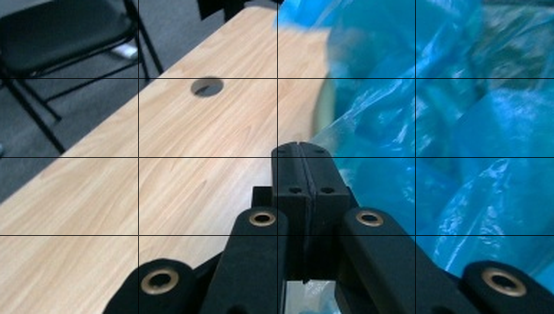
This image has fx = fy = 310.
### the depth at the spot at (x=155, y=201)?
Around 0.345 m.

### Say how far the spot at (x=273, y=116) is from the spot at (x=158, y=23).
About 1.727 m apart.

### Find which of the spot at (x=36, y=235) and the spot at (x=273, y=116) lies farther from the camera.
It would be the spot at (x=273, y=116).

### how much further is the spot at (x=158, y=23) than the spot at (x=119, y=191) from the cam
Looks like 1.468 m.

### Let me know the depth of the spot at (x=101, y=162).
Roughly 0.383 m from the viewpoint.

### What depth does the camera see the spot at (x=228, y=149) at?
The camera is 0.389 m from the spot at (x=228, y=149).

